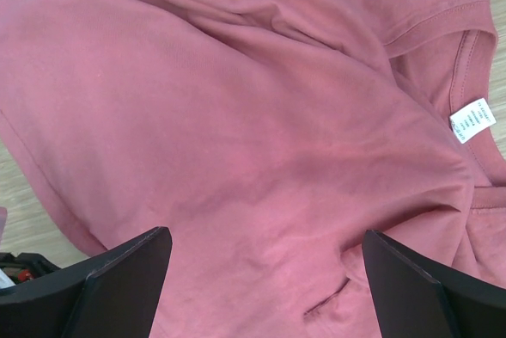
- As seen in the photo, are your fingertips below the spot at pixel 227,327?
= no
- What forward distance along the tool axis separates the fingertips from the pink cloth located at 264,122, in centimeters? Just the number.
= 17.2
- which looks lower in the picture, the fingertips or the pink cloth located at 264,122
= the fingertips
